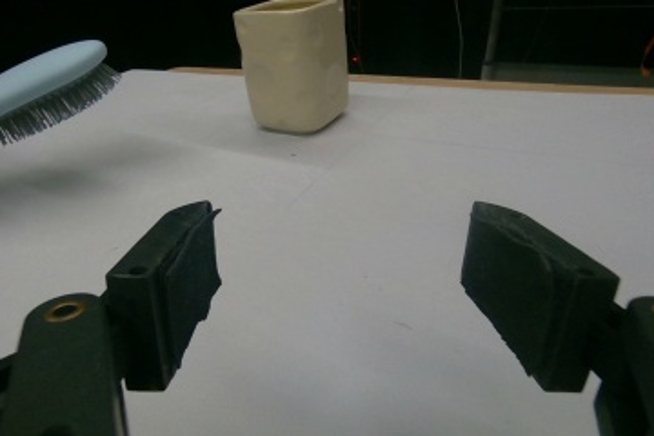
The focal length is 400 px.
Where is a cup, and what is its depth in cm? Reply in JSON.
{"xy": [291, 33], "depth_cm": 31.8}
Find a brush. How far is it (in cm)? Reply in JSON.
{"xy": [44, 89], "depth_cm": 28.0}
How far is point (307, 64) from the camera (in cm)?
33.1
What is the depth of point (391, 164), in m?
0.309
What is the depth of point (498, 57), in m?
1.555
